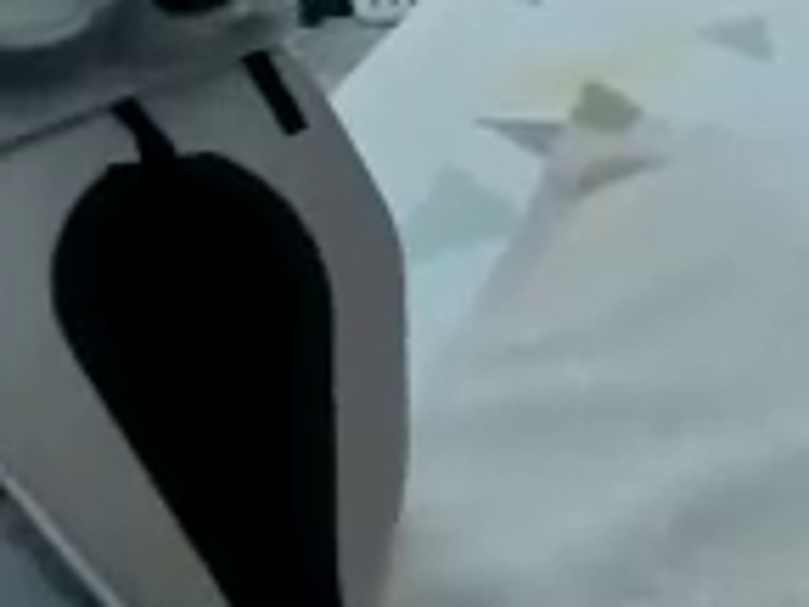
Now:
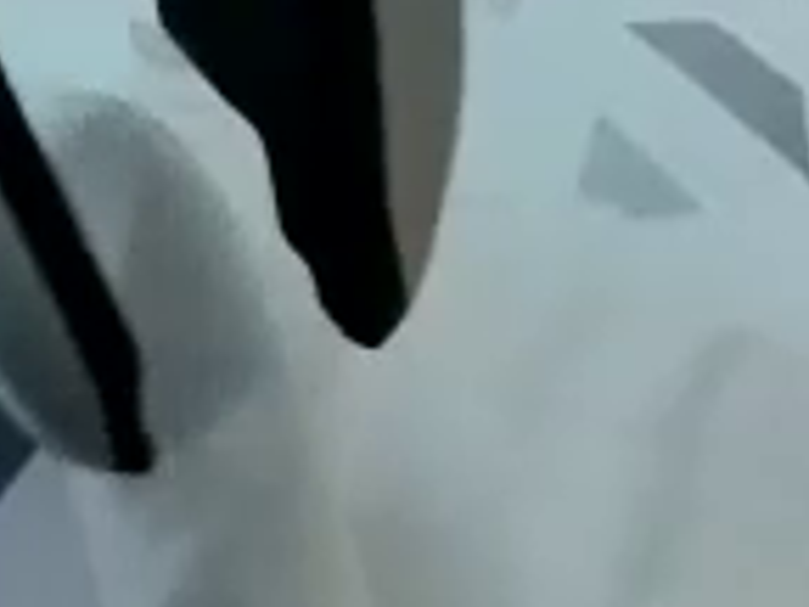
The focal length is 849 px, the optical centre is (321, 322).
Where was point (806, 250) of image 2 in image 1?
out of view
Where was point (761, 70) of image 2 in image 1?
out of view
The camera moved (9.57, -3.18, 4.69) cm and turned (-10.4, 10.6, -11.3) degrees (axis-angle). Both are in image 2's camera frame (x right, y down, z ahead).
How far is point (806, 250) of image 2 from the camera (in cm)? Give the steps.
Same point in image 1: out of view, so can't triangulate
Estimated depth ≈ 25.1 cm
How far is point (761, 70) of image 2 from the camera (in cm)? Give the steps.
Same point in image 1: out of view, so can't triangulate
Estimated depth ≈ 34.0 cm
